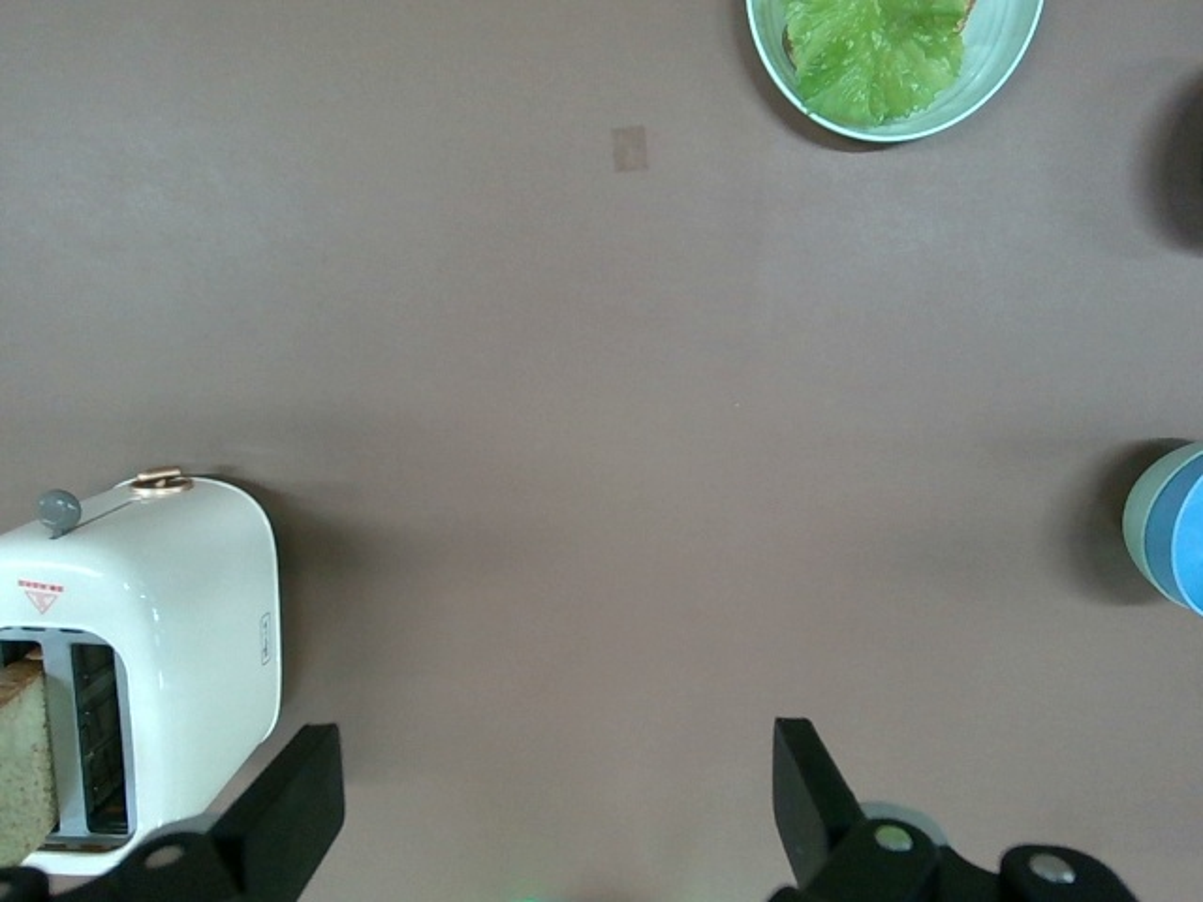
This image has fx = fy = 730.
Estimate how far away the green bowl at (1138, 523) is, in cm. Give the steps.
Physical size ≈ 10.2 cm
Edges: (1162, 457), (1162, 594)
Size in the image = 594 - 457 = 137 px
Distance = focal length * physical size / size in the image = 730 * 10.2 / 137 = 54.4 cm
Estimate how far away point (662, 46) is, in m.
0.501
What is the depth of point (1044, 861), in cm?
9.6
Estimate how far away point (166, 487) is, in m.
0.518
